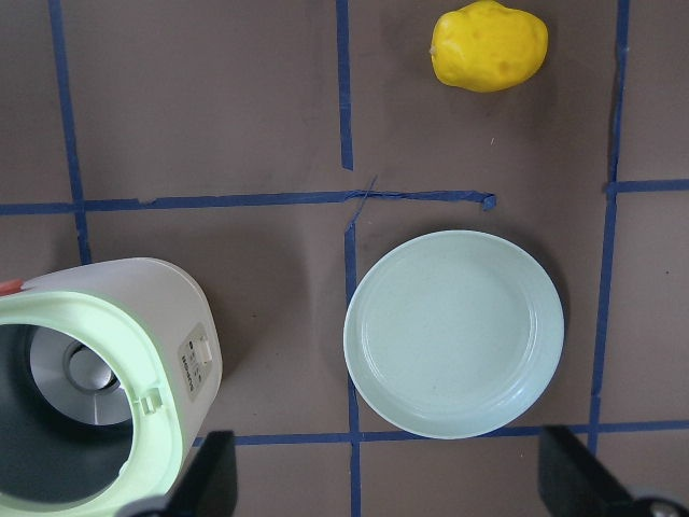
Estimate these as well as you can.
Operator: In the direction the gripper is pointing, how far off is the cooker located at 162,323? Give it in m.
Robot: 0.178
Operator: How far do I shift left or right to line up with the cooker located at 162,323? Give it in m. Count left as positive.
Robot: 0.138
